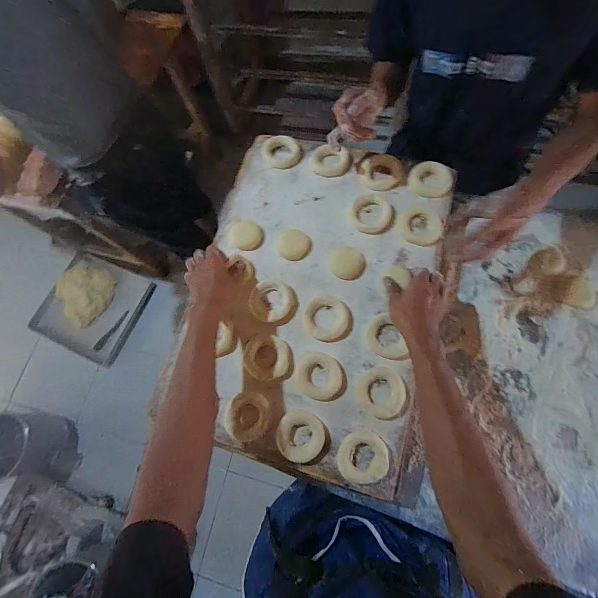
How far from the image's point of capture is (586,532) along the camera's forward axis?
0.48m

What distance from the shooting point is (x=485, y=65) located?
488mm

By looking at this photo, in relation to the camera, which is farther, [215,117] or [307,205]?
[215,117]

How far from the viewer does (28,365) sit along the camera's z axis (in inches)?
65.49

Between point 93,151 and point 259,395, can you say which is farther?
point 93,151

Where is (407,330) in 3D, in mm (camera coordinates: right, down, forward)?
(157, 45, 445)

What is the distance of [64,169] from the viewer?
766 mm

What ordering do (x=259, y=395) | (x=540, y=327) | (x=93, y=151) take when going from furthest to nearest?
(x=93, y=151) → (x=540, y=327) → (x=259, y=395)

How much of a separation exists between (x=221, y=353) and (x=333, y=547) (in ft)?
1.09

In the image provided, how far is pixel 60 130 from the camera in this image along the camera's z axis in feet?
2.30

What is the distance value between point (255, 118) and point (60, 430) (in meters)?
1.85

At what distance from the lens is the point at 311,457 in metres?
0.47

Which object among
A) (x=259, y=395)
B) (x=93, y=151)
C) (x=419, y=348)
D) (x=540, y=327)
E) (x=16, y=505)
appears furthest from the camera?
(x=16, y=505)

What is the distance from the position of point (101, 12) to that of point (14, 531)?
201.6 centimetres

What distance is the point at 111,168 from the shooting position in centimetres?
83.8

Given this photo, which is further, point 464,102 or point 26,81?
point 26,81

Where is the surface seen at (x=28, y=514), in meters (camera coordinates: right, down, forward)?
(-1.258, 1.002, 1.434)

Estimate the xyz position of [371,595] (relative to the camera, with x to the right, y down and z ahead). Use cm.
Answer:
(9.3, 37.7, 39.2)

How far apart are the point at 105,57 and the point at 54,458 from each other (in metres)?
1.65

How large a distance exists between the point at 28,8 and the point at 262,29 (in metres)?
1.19

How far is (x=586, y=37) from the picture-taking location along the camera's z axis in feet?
1.45

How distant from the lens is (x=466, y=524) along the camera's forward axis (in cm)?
33.3

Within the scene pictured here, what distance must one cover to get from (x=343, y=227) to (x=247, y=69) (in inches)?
56.33
